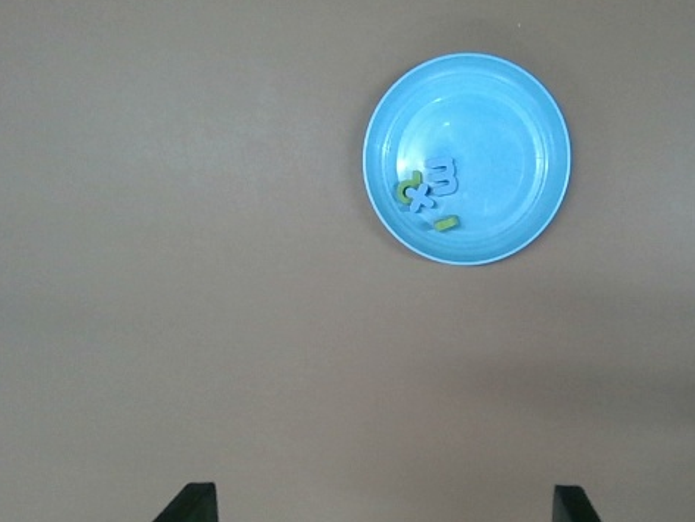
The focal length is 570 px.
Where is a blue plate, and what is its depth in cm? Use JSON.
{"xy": [497, 106], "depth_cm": 55.7}
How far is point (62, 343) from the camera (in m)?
0.610
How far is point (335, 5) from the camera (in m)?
0.550
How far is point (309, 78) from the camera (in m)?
0.561
